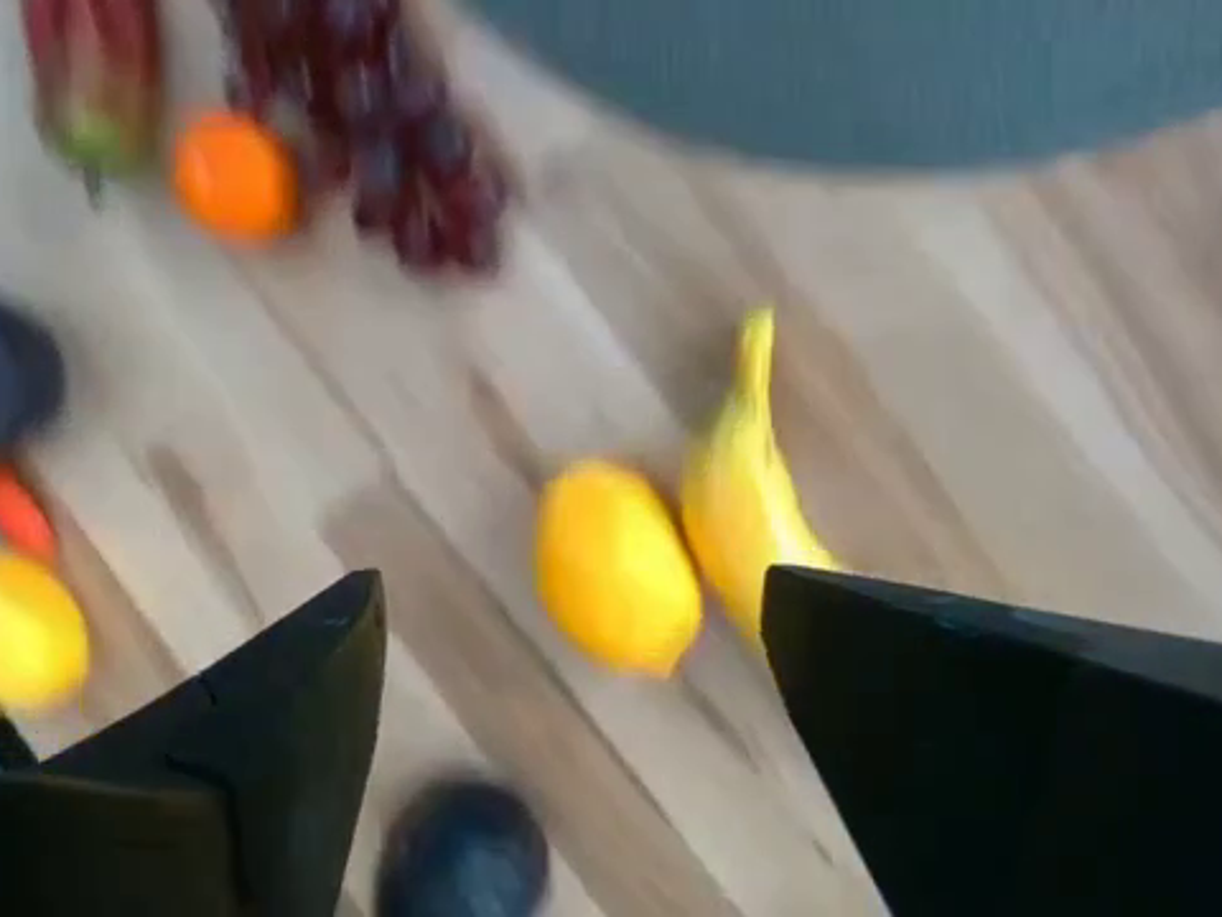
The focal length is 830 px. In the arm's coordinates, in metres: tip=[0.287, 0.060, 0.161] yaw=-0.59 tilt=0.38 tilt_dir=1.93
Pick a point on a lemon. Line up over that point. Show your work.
Lemon: pixel (619, 587)
Going straight down, the gripper lands at: (692, 456)
Gap right in the image ≈ -0.017 m
Gap up in the image ≈ -0.036 m
Image right, in the arm's axes = (cos(yaw), sin(yaw)) = (cos(-0.59), sin(-0.59)) = (0.831, -0.556)
Image up, in the arm's axes = (-sin(yaw), cos(yaw)) = (0.556, 0.831)
Move = gap right · image right + gap up · image up = -0.017 · (0.831, -0.556) + (-0.036) · (0.556, 0.831) = (-0.034, -0.020) m
Goal = tip + move = (0.287, 0.060) + (-0.034, -0.020) = (0.253, 0.040) m
Length of the move = √((-0.034)² + (-0.020)²) = 0.039 m
Lined up to begin with (within 0.02 m)? 0.039 ≥ 0.02, so no
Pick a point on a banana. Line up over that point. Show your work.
Banana: pixel (749, 533)
Going straight down, the gripper lands at: (692, 456)
Gap right in the image ≈ 0.018 m
Gap up in the image ≈ -0.021 m
Image right, in the arm's axes = (cos(yaw), sin(yaw)) = (cos(-0.59), sin(-0.59)) = (0.831, -0.556)
Image up, in the arm's axes = (-sin(yaw), cos(yaw)) = (0.556, 0.831)
Move = gap right · image right + gap up · image up = 0.018 · (0.831, -0.556) + (-0.021) · (0.556, 0.831) = (0.003, -0.027) m
Goal = tip + move = (0.287, 0.060) + (0.003, -0.027) = (0.290, 0.033) m
Length of the move = √(0.003² + (-0.027)²) = 0.027 m
Lined up to begin with (within 0.02 m)? 0.027 ≥ 0.02, so no
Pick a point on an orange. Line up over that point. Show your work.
Orange: pixel (235, 164)
Going straight down, the gripper lands at: (692, 456)
Gap right in the image ≈ -0.146 m
Gap up in the image ≈ 0.091 m
Image right, in the arm's axes = (cos(yaw), sin(yaw)) = (cos(-0.59), sin(-0.59)) = (0.831, -0.556)
Image up, in the arm's axes = (-sin(yaw), cos(yaw)) = (0.556, 0.831)
Move = gap right · image right + gap up · image up = -0.146 · (0.831, -0.556) + 0.091 · (0.556, 0.831) = (-0.071, 0.157) m
Goal = tip + move = (0.287, 0.060) + (-0.071, 0.157) = (0.216, 0.217) m
Length of the move = √((-0.071)² + 0.157²) = 0.172 m
Lined up to begin with (within 0.02 m)? 0.172 ≥ 0.02, so no
